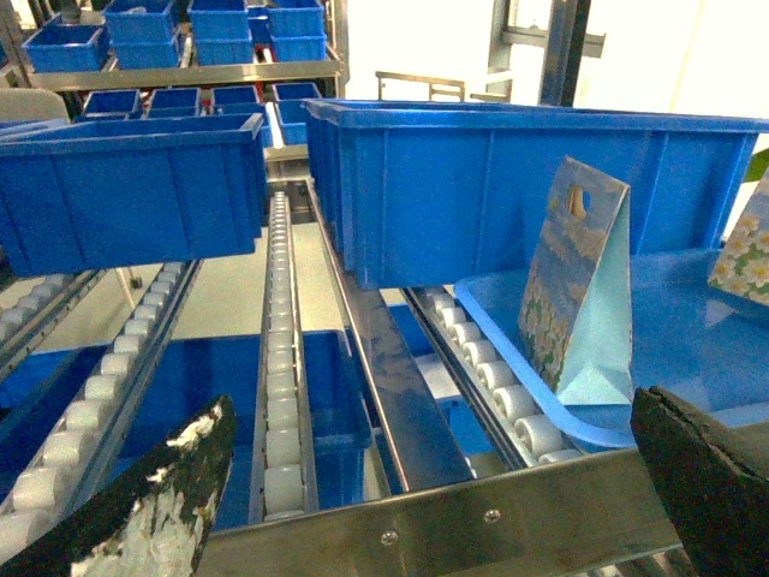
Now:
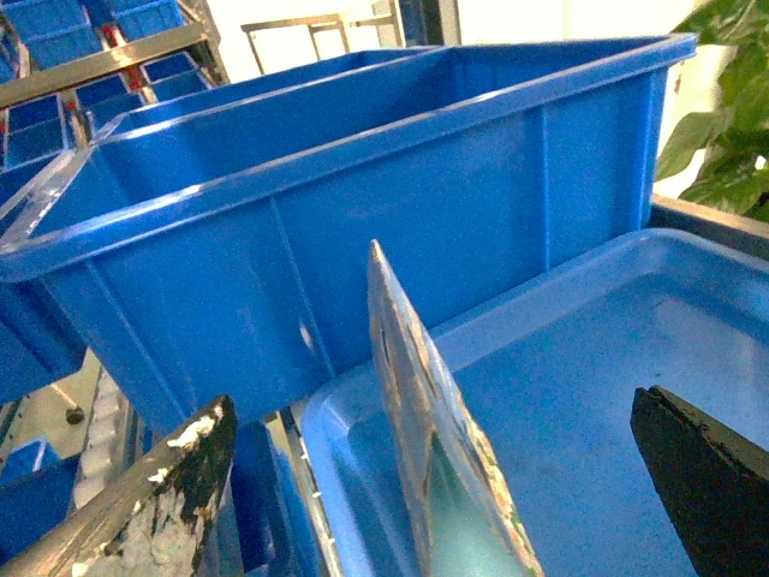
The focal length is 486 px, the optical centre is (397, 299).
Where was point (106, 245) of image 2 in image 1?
[400, 125]
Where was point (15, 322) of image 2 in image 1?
[231, 201]
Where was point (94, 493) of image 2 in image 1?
[282, 312]
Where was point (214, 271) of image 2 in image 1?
[443, 167]
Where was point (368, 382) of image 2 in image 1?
[501, 284]
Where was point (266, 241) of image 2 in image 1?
[479, 159]
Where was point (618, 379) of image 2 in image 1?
[681, 321]
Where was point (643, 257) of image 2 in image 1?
[708, 269]
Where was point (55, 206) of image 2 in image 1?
[340, 110]
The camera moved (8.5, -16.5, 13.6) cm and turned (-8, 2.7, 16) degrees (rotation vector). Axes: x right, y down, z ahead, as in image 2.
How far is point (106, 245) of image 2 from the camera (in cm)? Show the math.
In image 1: (400, 125)
Lens distortion: small
Without the rotation = (400, 125) rotated by (8, -2.7, -16) degrees = (316, 54)
Shift in x = 316 − 106 = 210 px
Pixels from centre = 316 − 397 = -81 px
Depth = (focal length × move right − pixels from centre × move ahead) / shift = (486 × 8.5 − (-81) × 13.6) / 210 = (4131 − (-1101.6)) / 210 = 5232.6 / 210 = 24.9 cm
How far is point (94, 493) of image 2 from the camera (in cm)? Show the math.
In image 1: (282, 312)
Lens distortion: small
Without the rotation = (282, 312) rotated by (8, -2.7, -16) degrees = (256, 280)
Shift in y = 280 − 493 = -213 px
Pixels from centre = 280 − 299 = -19 px
Depth = (focal length × move down − pixels from centre × move ahead) / shift = (486 × (-16.5) − (-19) × 13.6) / (-213) = (-8019 − (-258.4)) / (-213) = -7760.6 / (-213) = 36.4 cm
